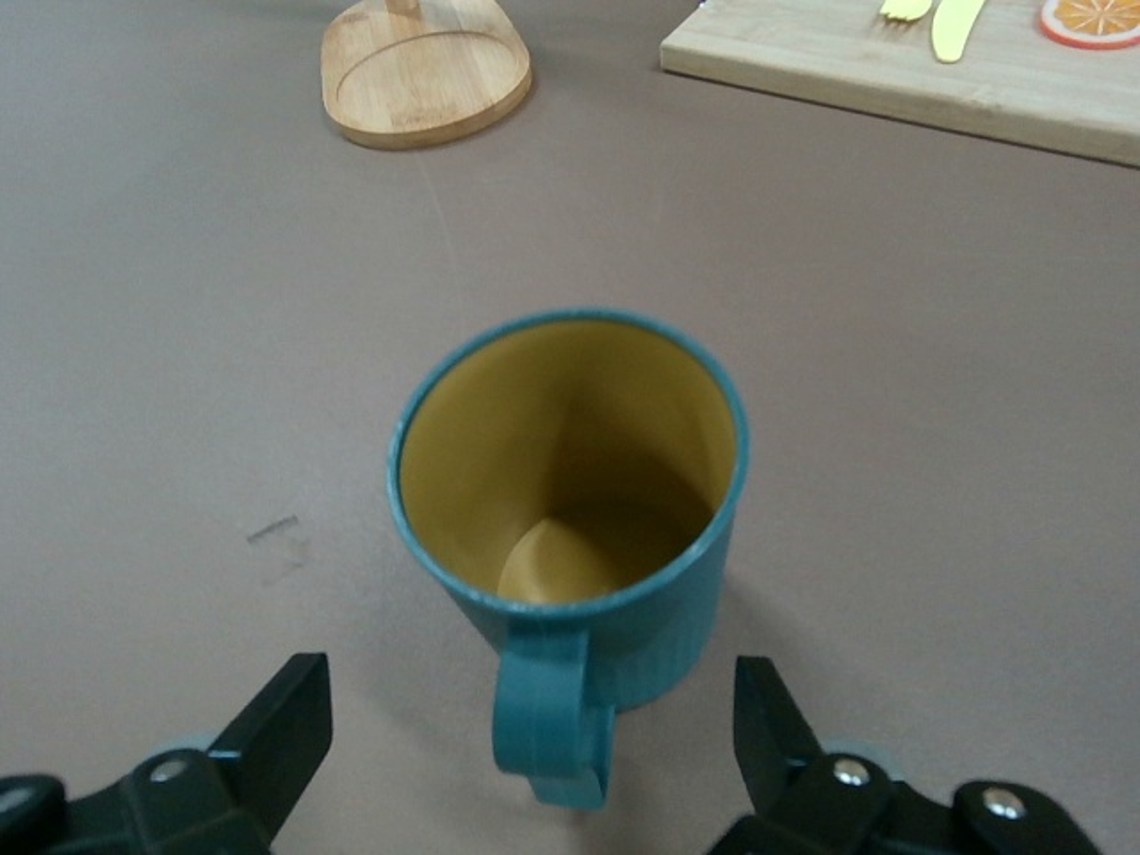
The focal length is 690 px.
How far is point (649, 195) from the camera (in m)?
0.364
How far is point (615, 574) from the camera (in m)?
0.238
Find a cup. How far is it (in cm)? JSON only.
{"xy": [567, 458], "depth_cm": 22.9}
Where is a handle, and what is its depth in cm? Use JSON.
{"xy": [553, 738], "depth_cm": 14.1}
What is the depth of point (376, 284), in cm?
34.8
